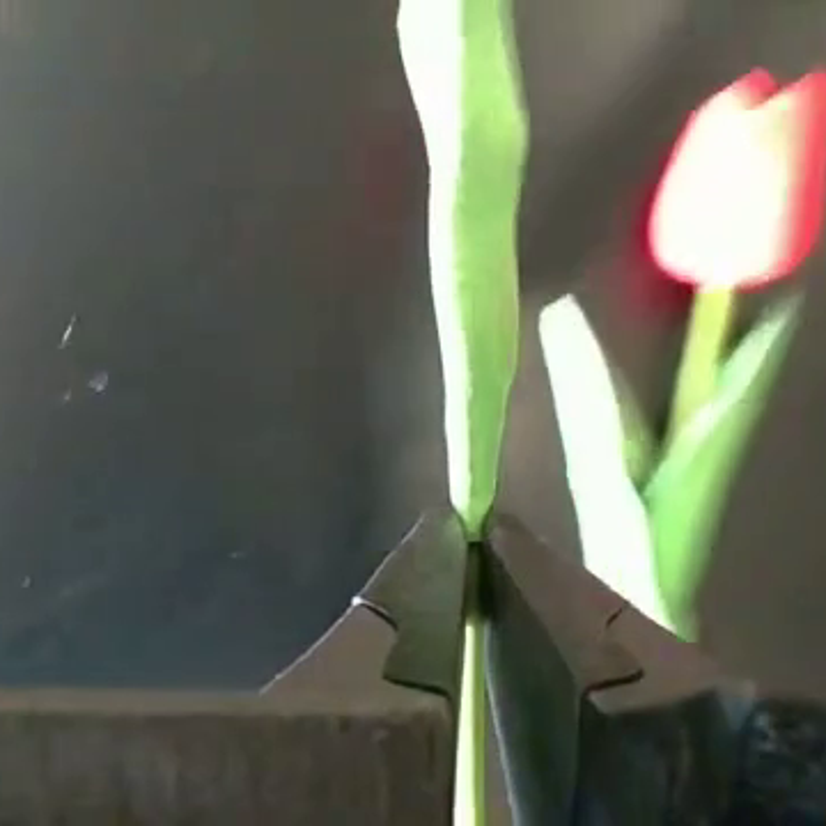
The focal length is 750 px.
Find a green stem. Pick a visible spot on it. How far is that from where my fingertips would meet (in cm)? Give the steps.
Where the fingertips would meet: at (475, 549), depth ~ 11.0 cm
Green stem: at (710, 322), depth ~ 18.6 cm
Forward = object depth - fingertip depth = 18.6 - 11.0 = 7.6 cm
Right of the fingertips ~ 6.6 cm
Down from the fingertips ~ -4.3 cm
Straight-line distance = sqrt(forward**2 + right**2 + down**2) = sqrt(7.6**2 + 6.6**2 + (-4.3)**2) = 10.9 cm
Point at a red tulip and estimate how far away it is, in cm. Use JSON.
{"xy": [746, 182], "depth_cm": 16.7}
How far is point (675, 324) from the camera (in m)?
0.19
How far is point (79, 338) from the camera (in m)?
0.18
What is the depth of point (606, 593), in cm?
7.7
